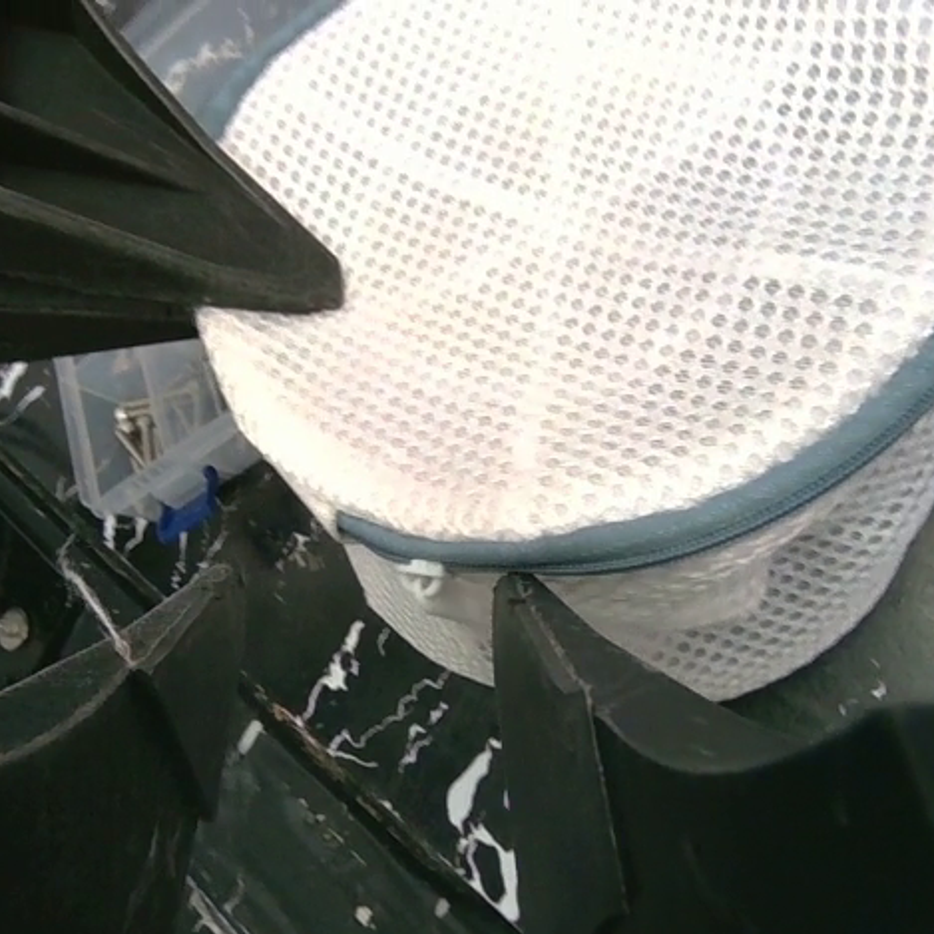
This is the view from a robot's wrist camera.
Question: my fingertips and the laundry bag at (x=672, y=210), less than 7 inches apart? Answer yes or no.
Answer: Yes.

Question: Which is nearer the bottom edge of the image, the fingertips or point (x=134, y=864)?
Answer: Point (x=134, y=864).

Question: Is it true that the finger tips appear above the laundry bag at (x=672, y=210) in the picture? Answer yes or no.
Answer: No.

